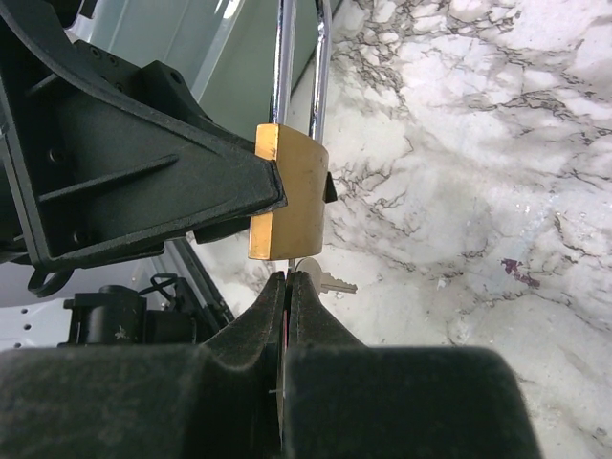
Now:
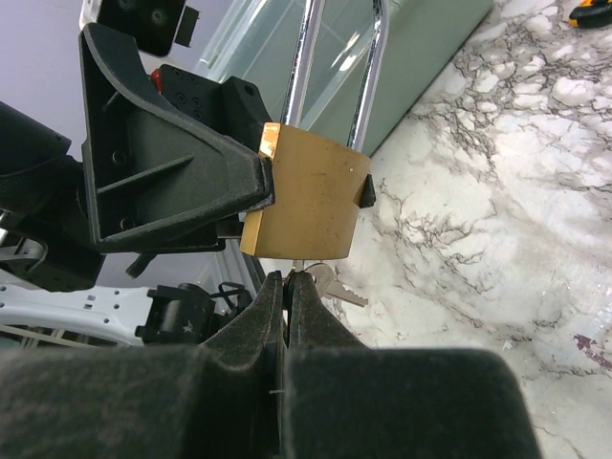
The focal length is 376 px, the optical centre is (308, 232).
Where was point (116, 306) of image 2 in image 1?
[26, 327]
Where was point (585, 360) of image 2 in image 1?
[514, 283]
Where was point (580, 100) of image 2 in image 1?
[477, 15]
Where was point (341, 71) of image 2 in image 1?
[226, 19]
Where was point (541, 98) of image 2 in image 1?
[440, 18]
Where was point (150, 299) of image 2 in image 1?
[69, 311]
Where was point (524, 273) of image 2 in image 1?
[447, 206]
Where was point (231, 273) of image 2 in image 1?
[165, 263]
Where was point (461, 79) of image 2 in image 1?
[359, 12]
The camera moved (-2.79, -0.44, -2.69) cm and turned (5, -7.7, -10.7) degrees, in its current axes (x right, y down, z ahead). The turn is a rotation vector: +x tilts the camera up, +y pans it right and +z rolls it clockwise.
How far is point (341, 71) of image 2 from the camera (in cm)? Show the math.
Match in image 1: (226, 19)
Lens distortion: small
With the camera's turn undone = (226, 19) rotated by (-5, 7.7, 10.7) degrees = (315, 57)
Parallax in x = 315 - 341 = -26 px
Pixels from centre = 315 - 308 = 7 px
Depth = (focal length * move right - pixels from centre * move ahead) / parallax = (376 * (-2.79) - 7 * (-2.69)) / (-26) = (-1049.04 - (-18.83)) / (-26) = -1030.21 / (-26) = 39.6 cm
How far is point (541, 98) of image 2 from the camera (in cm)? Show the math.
Match in image 1: (440, 18)
Lens distortion: small
With the camera's turn undone = (440, 18) rotated by (-5, 7.7, 10.7) degrees = (529, 80)
Parallax in y = 80 - 98 = -18 px
Pixels from centre = 80 - 232 = -152 px
Depth = (focal length * move down - pixels from centre * move ahead) / parallax = (376 * (-0.44) - (-152) * (-2.69)) / (-18) = (-165.44 - 408.88) / (-18) = -574.32 / (-18) = 31.9 cm
